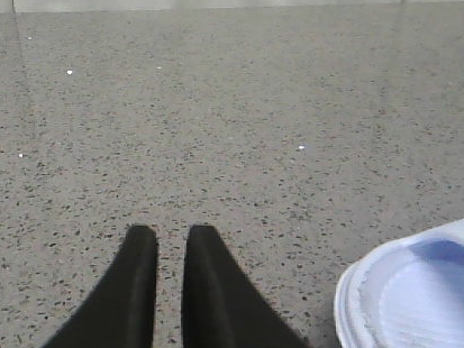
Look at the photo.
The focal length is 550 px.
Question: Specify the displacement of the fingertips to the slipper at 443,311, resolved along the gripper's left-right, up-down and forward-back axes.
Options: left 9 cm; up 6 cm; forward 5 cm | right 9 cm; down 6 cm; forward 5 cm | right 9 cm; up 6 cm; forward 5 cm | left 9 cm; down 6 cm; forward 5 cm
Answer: right 9 cm; down 6 cm; forward 5 cm

